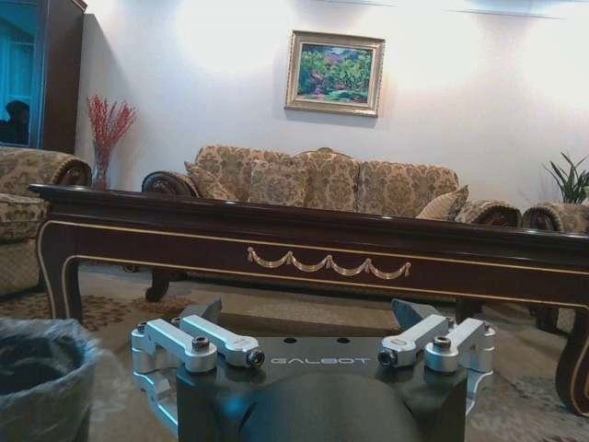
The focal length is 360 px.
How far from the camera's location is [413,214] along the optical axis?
2.696 meters

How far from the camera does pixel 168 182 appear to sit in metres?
2.222

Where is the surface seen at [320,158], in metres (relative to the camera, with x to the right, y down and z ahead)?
(0.241, -0.508, 2.851)

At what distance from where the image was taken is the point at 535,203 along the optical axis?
3003mm

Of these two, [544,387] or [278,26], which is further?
[278,26]

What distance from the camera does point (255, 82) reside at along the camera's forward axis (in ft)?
10.170

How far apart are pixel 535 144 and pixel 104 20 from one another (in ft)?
12.690

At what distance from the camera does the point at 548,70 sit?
3027 mm

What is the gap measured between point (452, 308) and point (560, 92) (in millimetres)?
2263

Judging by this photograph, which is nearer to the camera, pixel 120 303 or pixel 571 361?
pixel 571 361

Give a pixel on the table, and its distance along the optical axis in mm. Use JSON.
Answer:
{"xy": [323, 249], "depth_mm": 1016}

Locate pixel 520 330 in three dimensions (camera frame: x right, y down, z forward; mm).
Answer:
(1183, 550, 1835)

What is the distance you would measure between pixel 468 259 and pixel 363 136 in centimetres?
225.2

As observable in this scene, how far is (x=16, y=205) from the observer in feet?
4.559

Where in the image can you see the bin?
[42, 378]

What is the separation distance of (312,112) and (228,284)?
67.11 inches

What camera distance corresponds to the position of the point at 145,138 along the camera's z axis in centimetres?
313.6

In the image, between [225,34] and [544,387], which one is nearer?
[544,387]

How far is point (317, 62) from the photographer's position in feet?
10.080
